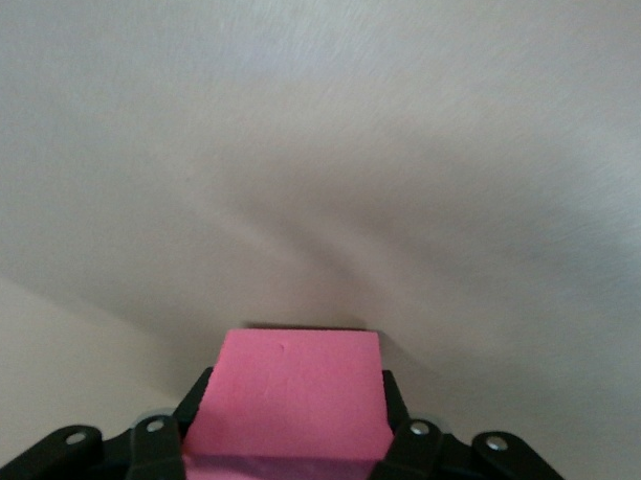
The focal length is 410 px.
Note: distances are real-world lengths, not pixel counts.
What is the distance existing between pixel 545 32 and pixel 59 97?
0.557 feet

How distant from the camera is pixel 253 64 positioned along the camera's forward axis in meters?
0.139

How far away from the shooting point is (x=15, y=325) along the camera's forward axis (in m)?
0.193

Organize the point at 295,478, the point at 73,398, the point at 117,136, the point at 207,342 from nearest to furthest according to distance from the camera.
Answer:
the point at 295,478
the point at 117,136
the point at 207,342
the point at 73,398

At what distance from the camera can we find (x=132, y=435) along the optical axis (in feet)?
0.357

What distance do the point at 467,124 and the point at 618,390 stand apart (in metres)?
0.123

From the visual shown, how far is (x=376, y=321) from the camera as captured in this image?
164mm

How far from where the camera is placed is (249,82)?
0.141 m

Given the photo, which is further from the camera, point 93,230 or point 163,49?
point 93,230

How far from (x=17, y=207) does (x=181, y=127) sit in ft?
0.278

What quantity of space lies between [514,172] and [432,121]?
0.109 feet

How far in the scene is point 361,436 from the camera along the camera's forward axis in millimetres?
115

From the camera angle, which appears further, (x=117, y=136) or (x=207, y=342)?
(x=207, y=342)

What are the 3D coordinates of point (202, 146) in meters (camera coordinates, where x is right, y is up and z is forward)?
(-0.044, 0.034, 0.151)

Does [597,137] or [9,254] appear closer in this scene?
[597,137]

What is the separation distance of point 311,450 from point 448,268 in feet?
0.267

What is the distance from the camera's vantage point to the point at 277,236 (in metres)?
0.159

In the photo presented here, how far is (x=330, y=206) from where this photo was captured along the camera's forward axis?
151mm

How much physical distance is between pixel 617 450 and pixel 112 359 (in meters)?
0.227

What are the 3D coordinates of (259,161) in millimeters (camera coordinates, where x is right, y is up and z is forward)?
(-22, 29, 150)

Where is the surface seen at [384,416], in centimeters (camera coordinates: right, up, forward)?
(2.0, -5.5, 12.3)

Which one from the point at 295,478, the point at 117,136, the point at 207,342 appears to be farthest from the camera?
the point at 207,342

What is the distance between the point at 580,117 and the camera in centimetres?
13.0
